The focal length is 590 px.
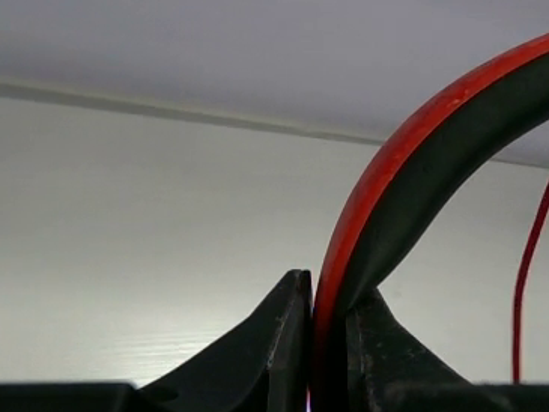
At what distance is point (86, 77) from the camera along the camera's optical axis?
0.593 meters

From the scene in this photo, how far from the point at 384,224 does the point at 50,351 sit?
1.469ft

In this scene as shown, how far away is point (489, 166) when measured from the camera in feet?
2.541

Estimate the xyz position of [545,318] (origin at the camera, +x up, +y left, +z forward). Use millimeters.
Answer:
(-140, -336, 693)

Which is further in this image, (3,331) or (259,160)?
(259,160)

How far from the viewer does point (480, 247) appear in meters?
0.705

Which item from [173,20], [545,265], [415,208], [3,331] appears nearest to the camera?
[415,208]

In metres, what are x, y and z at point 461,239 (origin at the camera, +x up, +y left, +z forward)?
(-0.041, -0.229, 0.700)

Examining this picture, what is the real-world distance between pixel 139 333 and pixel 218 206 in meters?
0.149

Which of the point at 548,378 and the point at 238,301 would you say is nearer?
the point at 238,301

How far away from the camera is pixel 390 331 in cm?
9.9

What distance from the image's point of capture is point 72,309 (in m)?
0.517

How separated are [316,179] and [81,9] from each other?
0.287 meters

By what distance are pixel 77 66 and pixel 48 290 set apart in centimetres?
21.1

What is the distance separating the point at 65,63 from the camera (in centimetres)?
57.5

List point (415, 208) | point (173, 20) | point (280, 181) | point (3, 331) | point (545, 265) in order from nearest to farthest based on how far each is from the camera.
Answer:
1. point (415, 208)
2. point (3, 331)
3. point (173, 20)
4. point (280, 181)
5. point (545, 265)

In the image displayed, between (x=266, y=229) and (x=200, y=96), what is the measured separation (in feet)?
0.511

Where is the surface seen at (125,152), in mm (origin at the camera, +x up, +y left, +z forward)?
(52, 143, 599)

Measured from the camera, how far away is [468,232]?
0.709 meters

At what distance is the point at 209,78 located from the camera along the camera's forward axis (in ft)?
1.992

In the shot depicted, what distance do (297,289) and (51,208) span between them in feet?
1.540

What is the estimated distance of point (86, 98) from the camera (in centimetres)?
61.0
